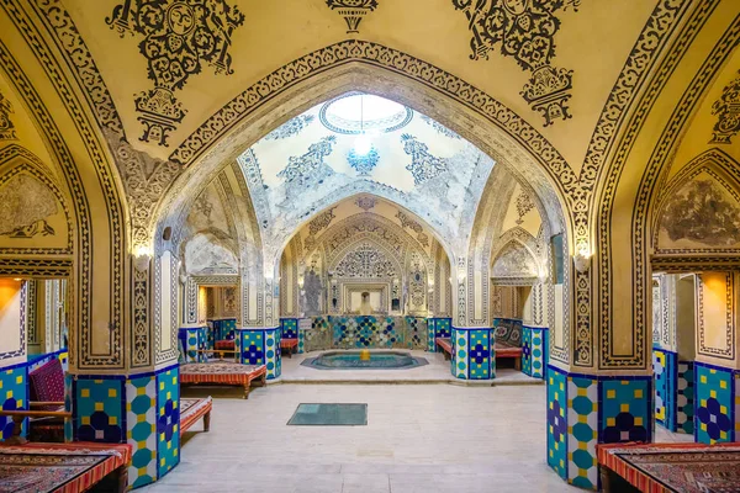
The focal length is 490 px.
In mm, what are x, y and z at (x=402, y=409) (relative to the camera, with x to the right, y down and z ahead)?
(486, 2431, 7270)

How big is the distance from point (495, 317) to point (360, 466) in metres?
8.39

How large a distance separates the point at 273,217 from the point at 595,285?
6291 millimetres

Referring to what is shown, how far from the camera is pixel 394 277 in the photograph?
13.9m

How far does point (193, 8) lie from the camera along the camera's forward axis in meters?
3.70

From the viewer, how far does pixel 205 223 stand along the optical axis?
8.93 meters

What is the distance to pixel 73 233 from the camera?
14.7 ft

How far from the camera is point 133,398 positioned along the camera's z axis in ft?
14.5

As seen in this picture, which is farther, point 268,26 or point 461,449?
point 461,449

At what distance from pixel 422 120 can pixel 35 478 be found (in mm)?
6693

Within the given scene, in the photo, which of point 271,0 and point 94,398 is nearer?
point 271,0

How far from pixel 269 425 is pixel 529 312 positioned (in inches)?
242

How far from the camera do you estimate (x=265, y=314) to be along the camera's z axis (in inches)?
374

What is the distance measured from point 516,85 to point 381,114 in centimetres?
452

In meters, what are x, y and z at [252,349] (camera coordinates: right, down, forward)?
(-2.25, 1.97, 9.34)

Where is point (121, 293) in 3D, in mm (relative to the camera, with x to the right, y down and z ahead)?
(-2255, 431, 4434)

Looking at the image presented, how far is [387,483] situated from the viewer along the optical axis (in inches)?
177

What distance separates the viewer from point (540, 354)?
31.2 ft

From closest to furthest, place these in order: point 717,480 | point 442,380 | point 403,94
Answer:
point 717,480, point 403,94, point 442,380

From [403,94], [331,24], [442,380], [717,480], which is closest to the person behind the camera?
[717,480]

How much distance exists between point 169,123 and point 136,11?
3.17ft

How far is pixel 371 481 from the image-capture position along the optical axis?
4.55m

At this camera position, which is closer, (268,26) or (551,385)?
(268,26)
